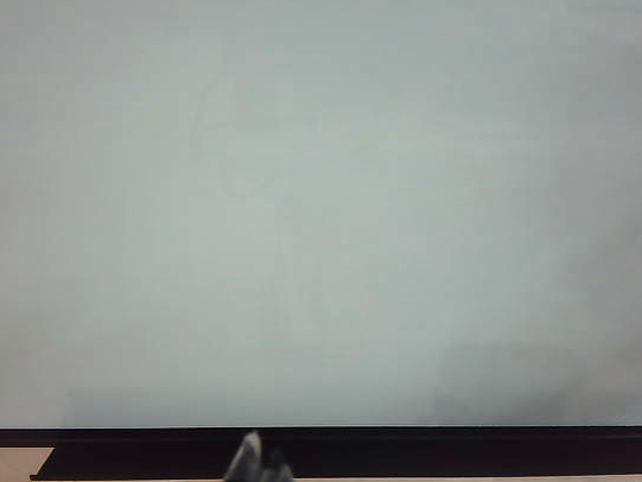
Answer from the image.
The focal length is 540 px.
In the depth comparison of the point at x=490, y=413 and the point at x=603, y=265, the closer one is the point at x=603, y=265.
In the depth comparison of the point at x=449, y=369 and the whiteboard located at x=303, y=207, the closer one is the whiteboard located at x=303, y=207.
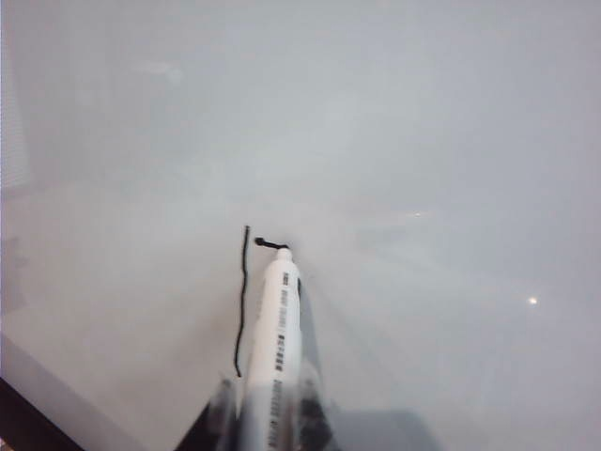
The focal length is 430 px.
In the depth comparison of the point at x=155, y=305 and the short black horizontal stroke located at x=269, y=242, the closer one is the short black horizontal stroke located at x=269, y=242.
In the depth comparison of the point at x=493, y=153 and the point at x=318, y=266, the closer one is the point at x=493, y=153.
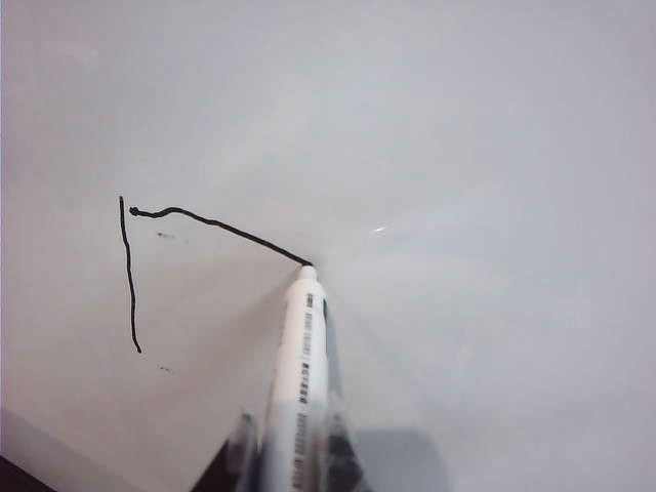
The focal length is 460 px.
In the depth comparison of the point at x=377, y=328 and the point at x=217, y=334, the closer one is the point at x=377, y=328.
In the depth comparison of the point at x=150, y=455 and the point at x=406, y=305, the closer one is the point at x=406, y=305.
